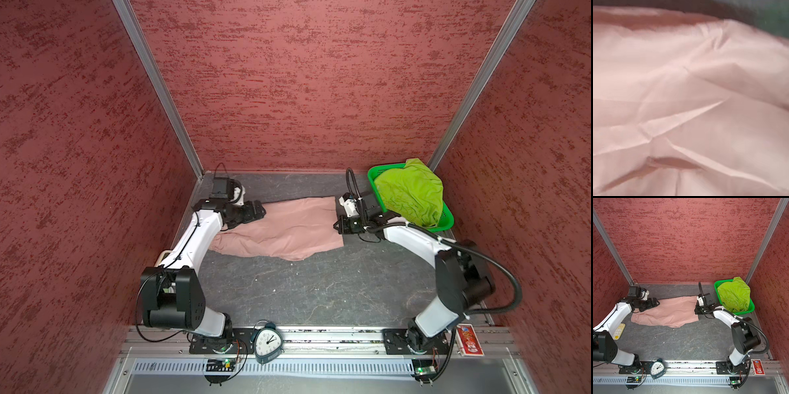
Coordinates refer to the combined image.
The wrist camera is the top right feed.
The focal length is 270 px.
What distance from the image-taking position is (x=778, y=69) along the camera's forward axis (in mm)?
387

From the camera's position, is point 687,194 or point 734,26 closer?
point 687,194

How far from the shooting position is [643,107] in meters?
0.266

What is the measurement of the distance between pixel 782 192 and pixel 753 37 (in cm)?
15.3

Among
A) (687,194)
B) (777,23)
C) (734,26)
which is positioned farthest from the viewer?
(777,23)

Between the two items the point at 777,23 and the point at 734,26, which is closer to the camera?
the point at 734,26

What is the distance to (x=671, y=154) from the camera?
282 mm

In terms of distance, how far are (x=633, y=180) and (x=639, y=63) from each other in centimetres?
9.9

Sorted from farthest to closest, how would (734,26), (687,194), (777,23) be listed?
(777,23), (734,26), (687,194)

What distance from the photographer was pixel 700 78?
314mm

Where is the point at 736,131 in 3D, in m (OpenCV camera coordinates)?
(0.041, 0.032, 0.321)

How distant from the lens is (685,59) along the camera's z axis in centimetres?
29.3

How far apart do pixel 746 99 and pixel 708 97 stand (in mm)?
47

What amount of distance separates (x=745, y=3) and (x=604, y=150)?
0.305 m

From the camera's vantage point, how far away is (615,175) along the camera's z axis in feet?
0.777

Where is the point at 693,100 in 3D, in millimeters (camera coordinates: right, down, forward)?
(0, 2, 303)

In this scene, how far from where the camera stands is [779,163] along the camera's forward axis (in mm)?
337

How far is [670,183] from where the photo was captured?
262 millimetres

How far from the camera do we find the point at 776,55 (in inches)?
14.86

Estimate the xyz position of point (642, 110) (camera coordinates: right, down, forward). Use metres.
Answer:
(-0.044, 0.011, 0.265)

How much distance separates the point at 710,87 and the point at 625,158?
12.0 cm

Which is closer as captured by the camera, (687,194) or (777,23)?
(687,194)

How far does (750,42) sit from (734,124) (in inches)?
3.25
